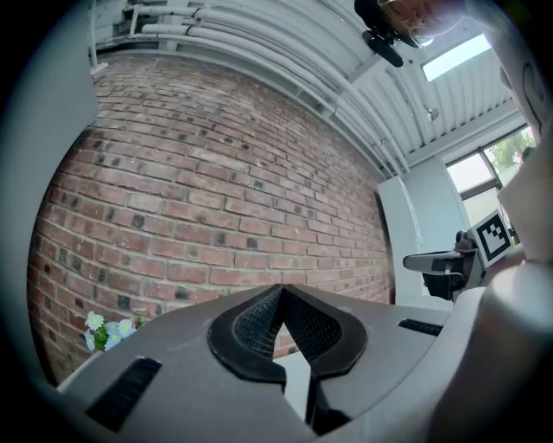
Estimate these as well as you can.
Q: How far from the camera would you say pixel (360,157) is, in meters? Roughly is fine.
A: 1.40 m from the camera.
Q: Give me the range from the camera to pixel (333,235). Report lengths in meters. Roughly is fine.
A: That's 0.66 m.
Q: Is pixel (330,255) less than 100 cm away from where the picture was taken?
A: Yes.
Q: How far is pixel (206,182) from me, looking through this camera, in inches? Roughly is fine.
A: It's 16 in away.
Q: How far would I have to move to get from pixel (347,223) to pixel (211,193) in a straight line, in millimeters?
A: It's about 762 mm.
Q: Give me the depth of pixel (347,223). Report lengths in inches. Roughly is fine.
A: I'd say 30 in.
